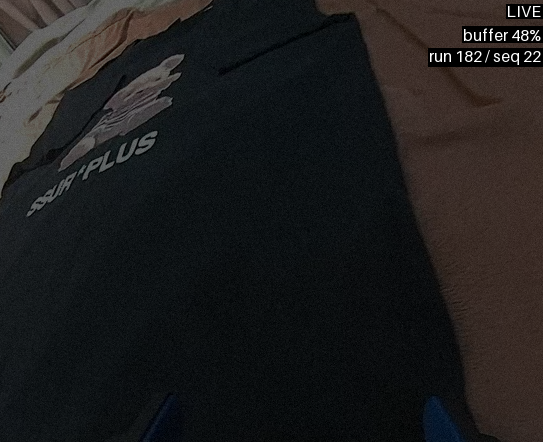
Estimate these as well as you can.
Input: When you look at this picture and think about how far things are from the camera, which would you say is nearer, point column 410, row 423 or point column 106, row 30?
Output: point column 410, row 423
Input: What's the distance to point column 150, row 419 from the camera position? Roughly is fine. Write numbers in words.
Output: ninety-one millimetres
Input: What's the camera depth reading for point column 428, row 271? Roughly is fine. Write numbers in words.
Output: one hundred seventy-six millimetres
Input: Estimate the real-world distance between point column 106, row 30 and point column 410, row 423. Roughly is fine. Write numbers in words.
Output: one thousand one hundred millimetres
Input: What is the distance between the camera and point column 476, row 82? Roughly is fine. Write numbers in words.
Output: two hundred seventy millimetres
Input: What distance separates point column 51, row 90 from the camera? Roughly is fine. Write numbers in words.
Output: eight hundred ninety millimetres
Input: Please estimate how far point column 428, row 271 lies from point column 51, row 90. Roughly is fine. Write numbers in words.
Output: one thousand forty millimetres
